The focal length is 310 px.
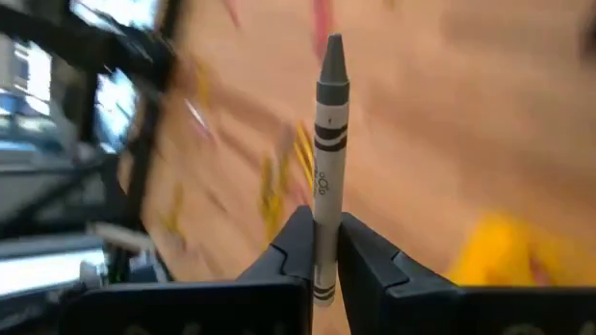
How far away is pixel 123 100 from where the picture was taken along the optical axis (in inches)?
31.99

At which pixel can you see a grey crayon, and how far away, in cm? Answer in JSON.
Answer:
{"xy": [327, 161], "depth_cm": 8.2}

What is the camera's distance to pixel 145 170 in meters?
0.736

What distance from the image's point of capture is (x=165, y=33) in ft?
2.078

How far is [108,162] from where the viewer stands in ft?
2.201

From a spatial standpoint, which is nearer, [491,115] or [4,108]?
[491,115]

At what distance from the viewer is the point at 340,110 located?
0.077 m

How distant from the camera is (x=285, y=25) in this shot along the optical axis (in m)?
0.411

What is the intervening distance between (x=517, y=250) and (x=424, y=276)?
0.220m

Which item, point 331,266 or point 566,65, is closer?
point 331,266

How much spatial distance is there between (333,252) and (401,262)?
2.9 centimetres

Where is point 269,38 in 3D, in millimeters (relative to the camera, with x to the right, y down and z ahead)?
(-40, -179, 433)

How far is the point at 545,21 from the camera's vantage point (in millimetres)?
221

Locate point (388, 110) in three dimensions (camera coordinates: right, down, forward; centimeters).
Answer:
(8.9, -5.6, 30.7)

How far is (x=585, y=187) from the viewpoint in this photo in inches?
8.08

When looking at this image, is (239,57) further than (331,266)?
Yes

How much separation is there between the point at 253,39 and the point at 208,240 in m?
0.334

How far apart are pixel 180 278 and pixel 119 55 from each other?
43.6 centimetres
